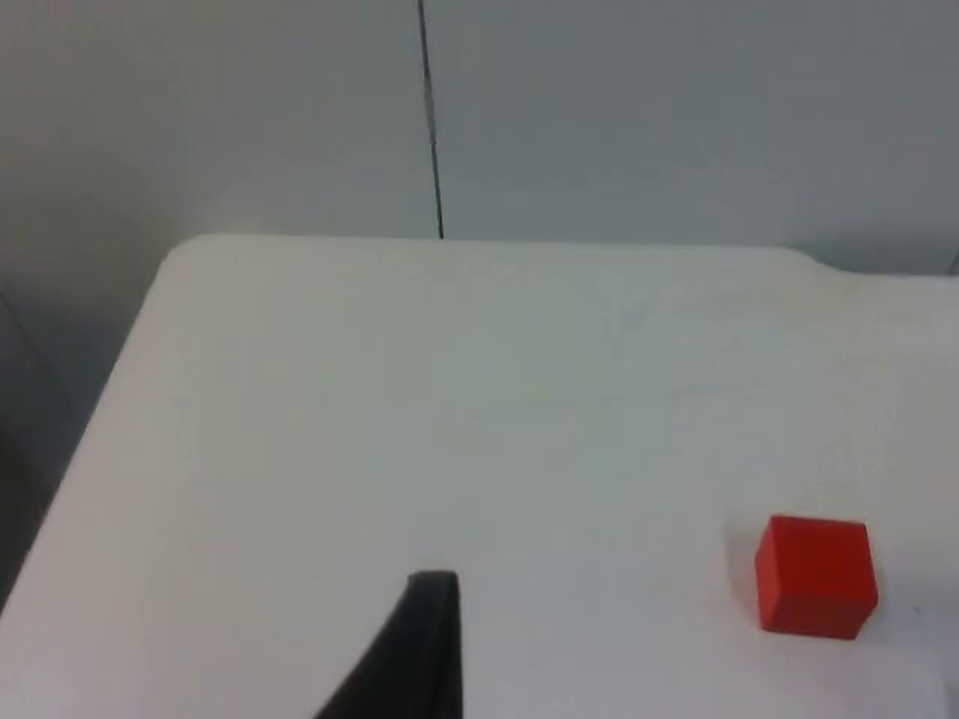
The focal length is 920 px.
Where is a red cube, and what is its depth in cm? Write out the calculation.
Location: (814, 562)
Opposite edges: (757, 572), (875, 583)
Apparent size = sqrt((875 - 757)**2 + (583 - 572)**2) = 119 px
Physical size ~ 6.1 cm
Distance from the camera = focal length * physical size / apparent size = 920 * 6.1 / 119 = 47.2 cm
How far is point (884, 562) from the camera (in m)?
0.54
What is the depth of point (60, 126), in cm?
67.5
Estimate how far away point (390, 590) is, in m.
0.53
